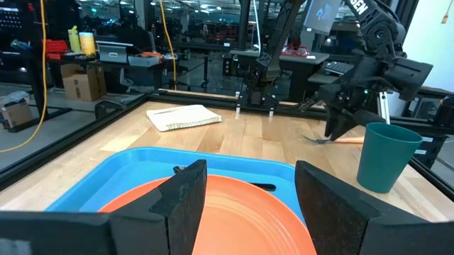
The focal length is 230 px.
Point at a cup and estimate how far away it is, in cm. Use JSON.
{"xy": [391, 144], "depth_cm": 37.1}
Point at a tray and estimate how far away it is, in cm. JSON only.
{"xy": [137, 166], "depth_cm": 41.9}
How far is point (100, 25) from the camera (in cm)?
339.0
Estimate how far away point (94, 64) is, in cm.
180.5
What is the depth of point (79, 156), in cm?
43.1
